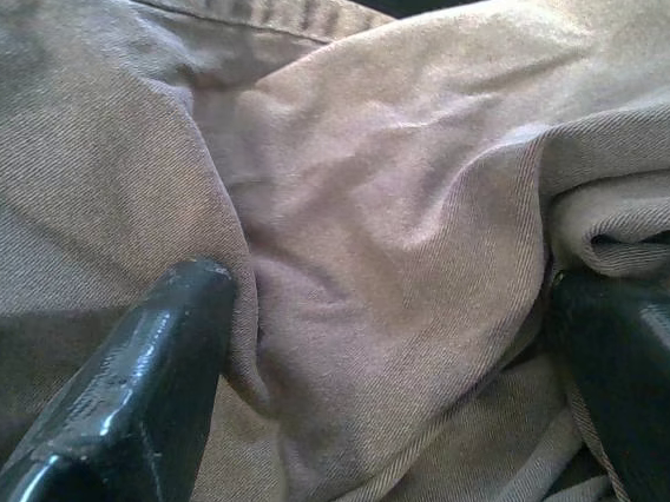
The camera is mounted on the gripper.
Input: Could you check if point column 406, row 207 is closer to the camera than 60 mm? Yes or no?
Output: no
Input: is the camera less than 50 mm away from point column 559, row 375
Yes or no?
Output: no
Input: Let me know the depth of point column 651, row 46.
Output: 103 mm
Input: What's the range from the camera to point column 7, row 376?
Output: 88 mm
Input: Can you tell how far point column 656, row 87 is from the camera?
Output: 98 mm
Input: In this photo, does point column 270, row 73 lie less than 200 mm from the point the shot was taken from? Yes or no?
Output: yes
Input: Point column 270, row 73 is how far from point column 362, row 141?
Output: 33 mm
